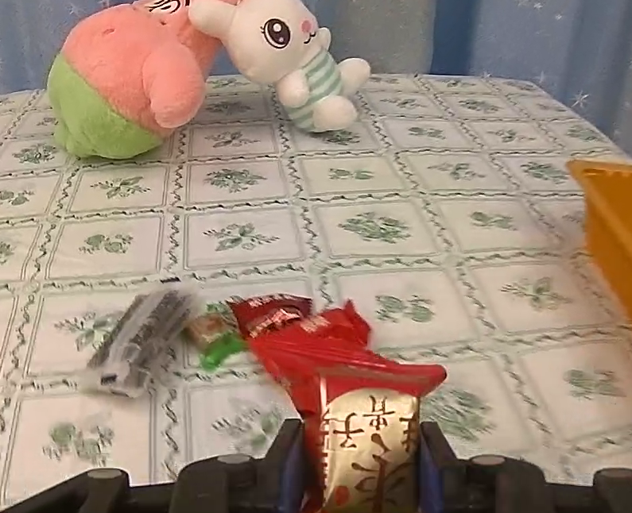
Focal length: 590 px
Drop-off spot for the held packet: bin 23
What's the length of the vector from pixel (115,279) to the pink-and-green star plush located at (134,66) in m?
Around 0.190 m.
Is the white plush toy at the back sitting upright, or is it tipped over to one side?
It is leaning over at a slant rather than sitting straight up.
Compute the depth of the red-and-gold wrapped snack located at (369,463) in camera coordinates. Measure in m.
Around 0.127 m.
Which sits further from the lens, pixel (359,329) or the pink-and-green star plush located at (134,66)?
The pink-and-green star plush located at (134,66).
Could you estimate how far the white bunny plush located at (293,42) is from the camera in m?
Around 0.528 m.
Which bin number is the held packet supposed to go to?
The held packet should go to bin 23.
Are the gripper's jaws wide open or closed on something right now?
The jaws are closed around a wrapped item.
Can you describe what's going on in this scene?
A gripper is holding a shiny wrapped packet over a table covered with a white cloth with a green leafy pattern. A few more small wrapped packets lie nearby, with plush toys at the back and part of a yellow-orange container on the right. Blue curtains hang behind the table.
